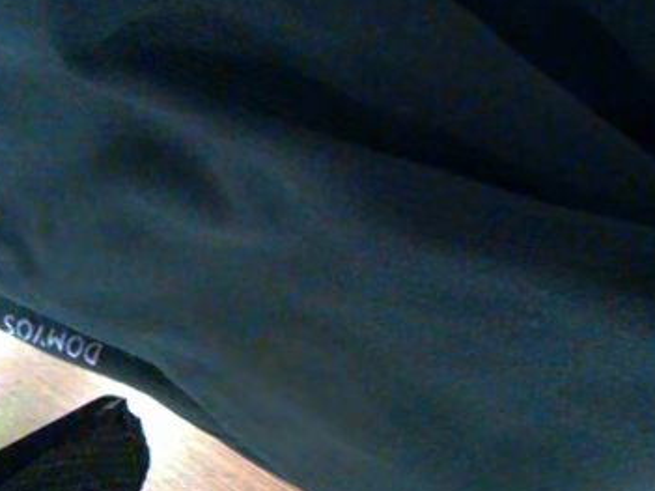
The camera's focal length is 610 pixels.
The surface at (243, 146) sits 12 cm from the camera.
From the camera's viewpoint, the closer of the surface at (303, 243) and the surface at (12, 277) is the surface at (303, 243).
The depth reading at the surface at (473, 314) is 11 cm.
